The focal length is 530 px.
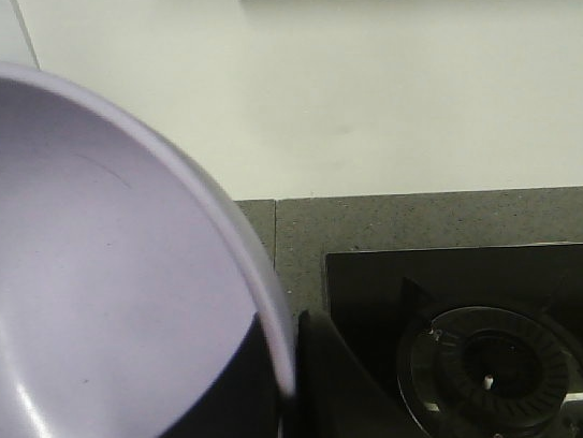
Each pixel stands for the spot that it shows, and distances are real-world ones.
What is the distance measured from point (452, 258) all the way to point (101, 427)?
1.589 feet

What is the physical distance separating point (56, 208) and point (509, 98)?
1.802 feet

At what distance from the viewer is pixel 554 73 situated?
1.869 feet

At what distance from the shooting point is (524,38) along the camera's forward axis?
54.3cm

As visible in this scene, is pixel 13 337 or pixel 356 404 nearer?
pixel 356 404

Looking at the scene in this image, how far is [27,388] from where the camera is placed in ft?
0.531

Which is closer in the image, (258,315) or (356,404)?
(356,404)

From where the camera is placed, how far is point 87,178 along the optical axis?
0.476 feet

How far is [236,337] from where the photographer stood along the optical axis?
0.144 metres

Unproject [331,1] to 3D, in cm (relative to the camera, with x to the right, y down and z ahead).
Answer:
(3.9, -21.1, 51.9)

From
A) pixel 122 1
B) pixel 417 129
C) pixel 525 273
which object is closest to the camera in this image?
pixel 122 1

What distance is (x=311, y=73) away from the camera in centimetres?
57.1

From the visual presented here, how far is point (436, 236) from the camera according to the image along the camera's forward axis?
61.2cm

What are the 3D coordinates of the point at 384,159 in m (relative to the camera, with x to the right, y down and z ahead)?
(0.114, -0.072, 0.647)

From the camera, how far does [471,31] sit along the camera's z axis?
538mm

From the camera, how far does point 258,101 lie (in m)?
0.595

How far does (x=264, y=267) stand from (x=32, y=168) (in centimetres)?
8.1

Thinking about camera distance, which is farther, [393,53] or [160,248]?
[393,53]

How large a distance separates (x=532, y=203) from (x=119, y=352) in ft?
1.951

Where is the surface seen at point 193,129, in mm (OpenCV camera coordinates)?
(-113, -104, 621)

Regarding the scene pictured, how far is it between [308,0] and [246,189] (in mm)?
248

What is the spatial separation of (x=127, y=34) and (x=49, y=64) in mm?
95

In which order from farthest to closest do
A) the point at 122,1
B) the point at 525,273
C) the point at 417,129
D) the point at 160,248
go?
the point at 417,129, the point at 525,273, the point at 122,1, the point at 160,248
